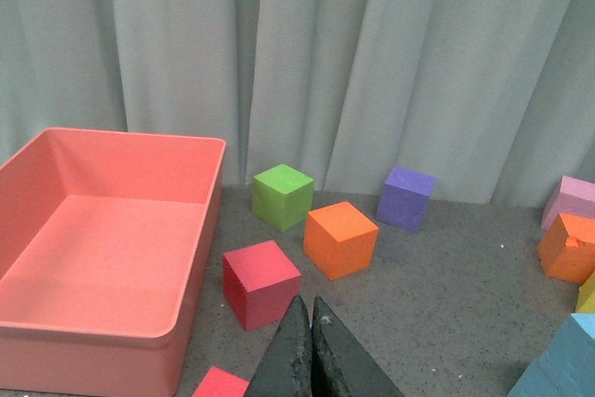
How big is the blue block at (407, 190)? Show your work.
Actual size ≈ 8.1 cm
Endpoints: (395, 225), (414, 171)
Size in pixels = √((414 - 395)² + (225 - 171)²) = 57 px
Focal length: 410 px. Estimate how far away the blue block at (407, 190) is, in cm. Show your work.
Depth = focal length · actual size / size in pixels = 410 · 8.1 / 57 = 58.3 cm
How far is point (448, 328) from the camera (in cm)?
44.2
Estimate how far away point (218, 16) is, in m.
0.527
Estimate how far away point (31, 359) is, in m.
0.313
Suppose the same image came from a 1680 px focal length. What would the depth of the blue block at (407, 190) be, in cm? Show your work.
Depth = focal length · actual size / size in pixels = 1680 · 8.1 / 57 = 238.7 cm
